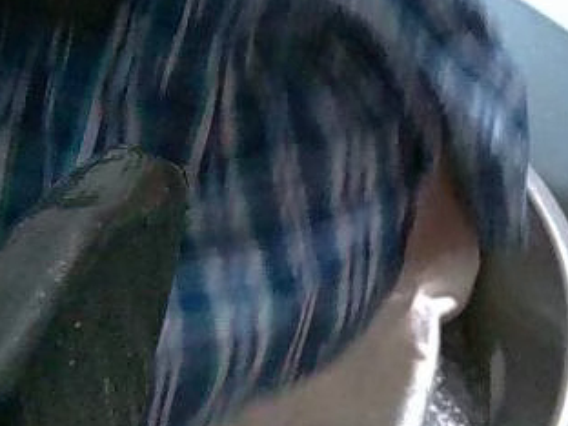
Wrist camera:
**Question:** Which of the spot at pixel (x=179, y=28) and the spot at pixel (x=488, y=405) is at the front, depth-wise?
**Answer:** the spot at pixel (x=179, y=28)

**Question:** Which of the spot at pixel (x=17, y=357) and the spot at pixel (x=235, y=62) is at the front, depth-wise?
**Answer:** the spot at pixel (x=17, y=357)

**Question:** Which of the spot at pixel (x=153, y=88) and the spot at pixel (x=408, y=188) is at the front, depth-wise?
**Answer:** the spot at pixel (x=153, y=88)

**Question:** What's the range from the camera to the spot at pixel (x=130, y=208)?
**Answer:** 3.2 inches

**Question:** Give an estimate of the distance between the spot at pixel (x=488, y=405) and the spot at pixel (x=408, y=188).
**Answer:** 5.9 inches

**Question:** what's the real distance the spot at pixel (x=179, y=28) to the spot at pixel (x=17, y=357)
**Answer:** 5.9 inches

